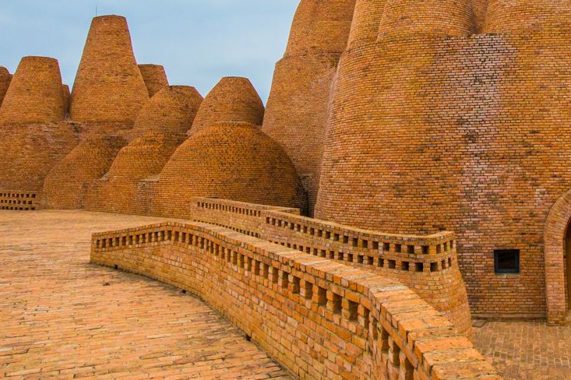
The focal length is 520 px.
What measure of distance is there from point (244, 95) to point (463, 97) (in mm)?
16784

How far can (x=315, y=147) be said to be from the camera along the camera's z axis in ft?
65.1

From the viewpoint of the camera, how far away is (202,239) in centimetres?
781

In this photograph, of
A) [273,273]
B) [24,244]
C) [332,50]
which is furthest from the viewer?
[332,50]

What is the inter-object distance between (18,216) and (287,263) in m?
19.8

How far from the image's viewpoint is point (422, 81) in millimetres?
10987

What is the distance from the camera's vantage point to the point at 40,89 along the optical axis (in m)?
28.9

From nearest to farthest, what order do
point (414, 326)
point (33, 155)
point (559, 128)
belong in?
point (414, 326) < point (559, 128) < point (33, 155)

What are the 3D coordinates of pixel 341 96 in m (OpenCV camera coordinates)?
(1.40, -2.32, 12.59)

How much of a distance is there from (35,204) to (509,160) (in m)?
22.3

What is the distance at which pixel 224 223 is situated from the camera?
51.3 feet

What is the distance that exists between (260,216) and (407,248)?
16.9ft

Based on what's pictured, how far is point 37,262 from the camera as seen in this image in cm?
1068

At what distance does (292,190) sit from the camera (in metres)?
19.3

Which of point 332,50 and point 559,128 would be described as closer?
point 559,128

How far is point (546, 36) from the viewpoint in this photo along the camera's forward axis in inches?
407

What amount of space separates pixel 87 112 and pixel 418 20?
72.9 ft

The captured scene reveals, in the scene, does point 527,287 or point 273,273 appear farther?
point 527,287

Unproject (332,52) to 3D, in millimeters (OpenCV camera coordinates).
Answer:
(1905, -5563, 20527)

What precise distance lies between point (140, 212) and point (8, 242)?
7.96 m

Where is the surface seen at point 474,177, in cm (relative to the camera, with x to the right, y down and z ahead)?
(386, -27, 1035)

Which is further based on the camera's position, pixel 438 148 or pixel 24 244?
pixel 24 244

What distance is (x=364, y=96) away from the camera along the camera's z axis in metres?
11.8
